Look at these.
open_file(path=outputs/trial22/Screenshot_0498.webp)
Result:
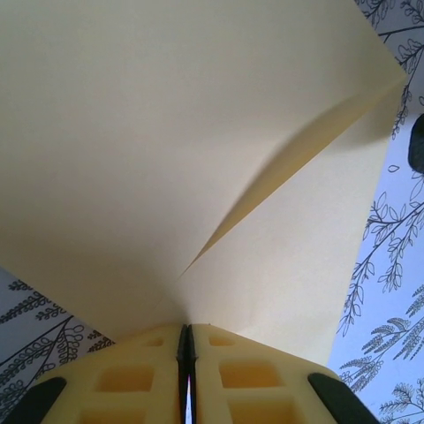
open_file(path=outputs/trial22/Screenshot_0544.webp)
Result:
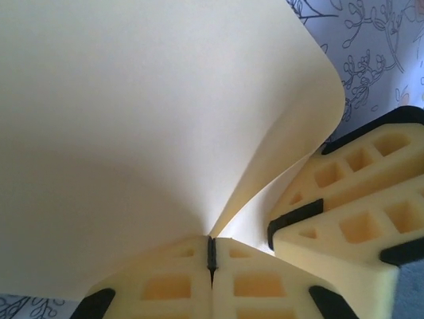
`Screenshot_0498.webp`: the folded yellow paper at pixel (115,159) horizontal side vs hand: left
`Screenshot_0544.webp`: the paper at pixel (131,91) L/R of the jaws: left
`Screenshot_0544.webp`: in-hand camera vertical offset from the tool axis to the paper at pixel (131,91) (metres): up: 0.051
